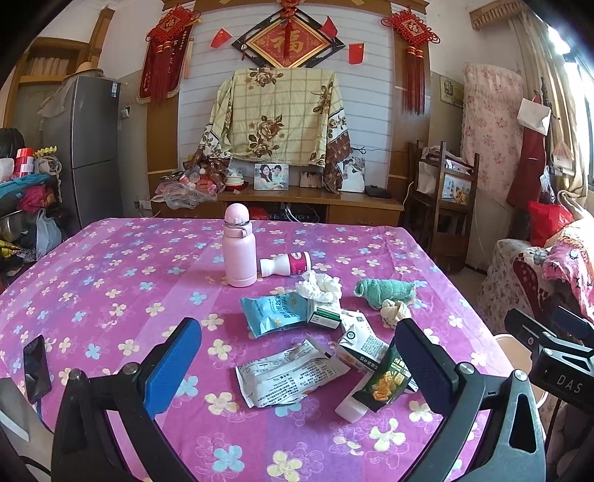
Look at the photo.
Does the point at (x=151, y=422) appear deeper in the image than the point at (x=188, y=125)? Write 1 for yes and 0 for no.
0
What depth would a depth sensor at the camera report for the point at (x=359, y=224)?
5.1 feet
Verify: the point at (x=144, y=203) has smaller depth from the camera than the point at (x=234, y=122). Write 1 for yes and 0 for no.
0
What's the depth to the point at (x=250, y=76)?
4.1 feet
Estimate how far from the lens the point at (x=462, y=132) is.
4.2 feet
